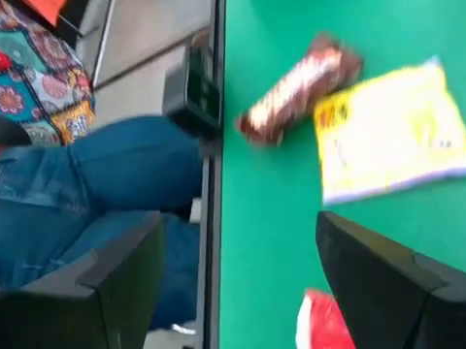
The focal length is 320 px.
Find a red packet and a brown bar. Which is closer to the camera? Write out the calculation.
Red packet: pixel (325, 320), depth ≈ 17.4 cm
Brown bar: pixel (298, 87), depth ≈ 21.2 cm
Compare the depths: 17.4 < 21.2
Answer: red packet
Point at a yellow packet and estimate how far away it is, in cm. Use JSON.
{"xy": [389, 131], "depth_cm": 19.0}
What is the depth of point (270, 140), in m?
0.217
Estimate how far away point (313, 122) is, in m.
0.227
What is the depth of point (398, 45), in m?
0.212
